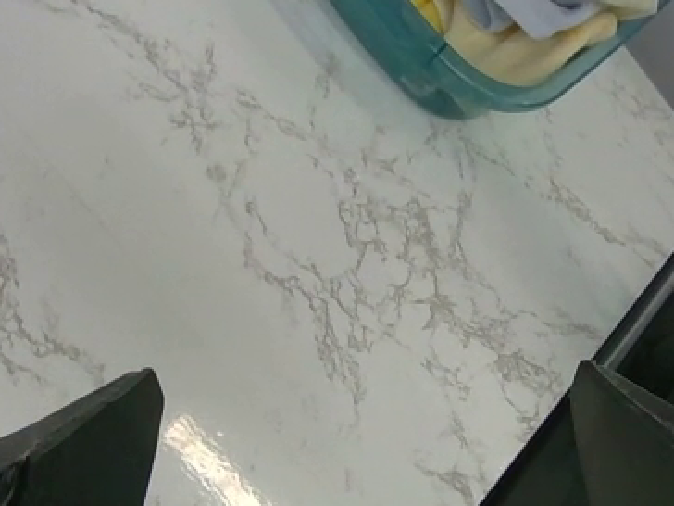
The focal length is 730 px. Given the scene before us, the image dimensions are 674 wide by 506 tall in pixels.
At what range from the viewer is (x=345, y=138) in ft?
1.732

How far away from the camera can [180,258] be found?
0.448 metres

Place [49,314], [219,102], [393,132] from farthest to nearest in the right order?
[393,132], [219,102], [49,314]

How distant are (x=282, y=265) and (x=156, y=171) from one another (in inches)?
3.86

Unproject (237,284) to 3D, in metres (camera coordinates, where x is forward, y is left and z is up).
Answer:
(0.458, 0.062, -0.020)

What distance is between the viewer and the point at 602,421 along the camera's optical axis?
12.8 cm

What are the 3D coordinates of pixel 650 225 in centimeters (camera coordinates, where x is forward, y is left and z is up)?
(63.8, -28.1, 2.5)

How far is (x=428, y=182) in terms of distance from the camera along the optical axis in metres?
0.547

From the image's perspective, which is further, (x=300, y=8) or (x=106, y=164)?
(x=300, y=8)

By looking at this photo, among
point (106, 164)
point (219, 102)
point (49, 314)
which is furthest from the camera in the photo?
point (219, 102)

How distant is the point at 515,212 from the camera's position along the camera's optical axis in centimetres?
57.4

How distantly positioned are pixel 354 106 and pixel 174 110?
13.4 cm

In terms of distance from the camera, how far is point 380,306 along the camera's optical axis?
495 millimetres

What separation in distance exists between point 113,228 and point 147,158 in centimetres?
5.2

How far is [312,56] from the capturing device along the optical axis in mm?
539

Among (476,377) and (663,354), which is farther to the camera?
(663,354)

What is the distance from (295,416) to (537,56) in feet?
1.027

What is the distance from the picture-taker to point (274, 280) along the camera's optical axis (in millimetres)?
469

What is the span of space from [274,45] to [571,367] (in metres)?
0.327

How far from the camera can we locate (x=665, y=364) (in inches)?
21.39

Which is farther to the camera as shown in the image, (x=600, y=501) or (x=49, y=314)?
(x=49, y=314)

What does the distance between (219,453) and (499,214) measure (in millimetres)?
285

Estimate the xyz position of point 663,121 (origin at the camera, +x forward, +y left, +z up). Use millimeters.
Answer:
(692, -316, 127)
